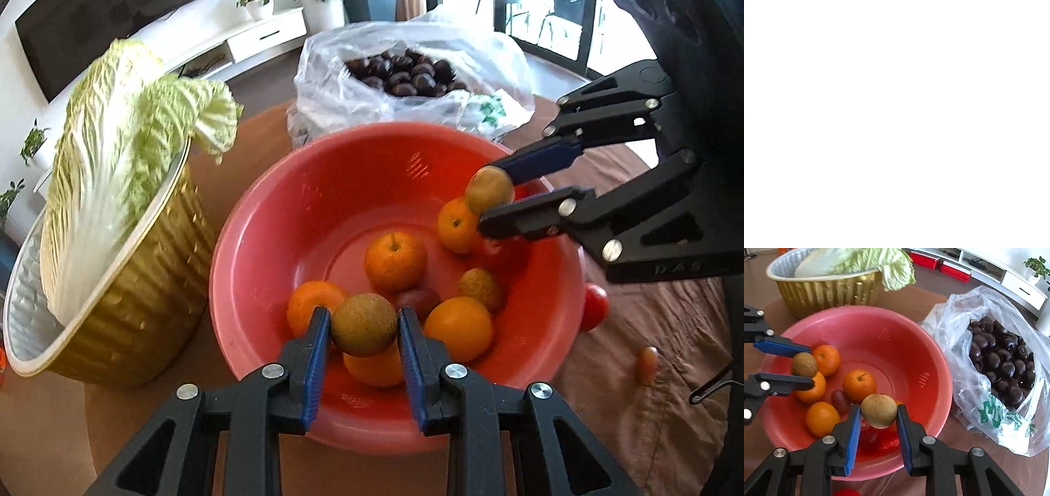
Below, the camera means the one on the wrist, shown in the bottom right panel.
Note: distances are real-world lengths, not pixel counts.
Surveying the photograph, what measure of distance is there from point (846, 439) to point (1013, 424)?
0.169 metres

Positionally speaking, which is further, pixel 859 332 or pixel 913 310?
pixel 913 310

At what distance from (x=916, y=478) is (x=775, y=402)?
0.162 m

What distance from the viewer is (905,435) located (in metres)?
0.087

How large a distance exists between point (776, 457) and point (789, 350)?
11.0cm

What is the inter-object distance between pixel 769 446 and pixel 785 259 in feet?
1.156

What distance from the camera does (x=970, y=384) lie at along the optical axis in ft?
0.488

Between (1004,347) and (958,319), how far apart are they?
0.365 feet

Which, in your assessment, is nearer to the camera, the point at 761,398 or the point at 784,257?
the point at 761,398

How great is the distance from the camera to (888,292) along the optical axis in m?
0.337

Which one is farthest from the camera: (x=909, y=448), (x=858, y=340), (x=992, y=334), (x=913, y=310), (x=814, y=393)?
(x=913, y=310)

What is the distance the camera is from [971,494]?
5.4 centimetres

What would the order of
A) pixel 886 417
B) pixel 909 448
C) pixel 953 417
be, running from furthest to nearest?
pixel 953 417 → pixel 886 417 → pixel 909 448

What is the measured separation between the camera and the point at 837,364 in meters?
0.187

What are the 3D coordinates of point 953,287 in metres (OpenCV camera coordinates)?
(0.582, -0.822, 1.411)

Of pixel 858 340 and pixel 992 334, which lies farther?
pixel 992 334

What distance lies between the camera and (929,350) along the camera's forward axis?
174 millimetres

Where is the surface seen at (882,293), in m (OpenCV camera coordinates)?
(-0.028, -0.174, 0.332)

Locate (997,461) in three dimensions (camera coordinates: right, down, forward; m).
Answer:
(0.135, 0.117, 0.163)

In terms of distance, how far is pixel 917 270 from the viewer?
1534mm

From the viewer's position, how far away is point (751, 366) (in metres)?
0.184

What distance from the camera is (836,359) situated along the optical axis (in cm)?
18.5

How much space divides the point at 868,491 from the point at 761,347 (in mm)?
176
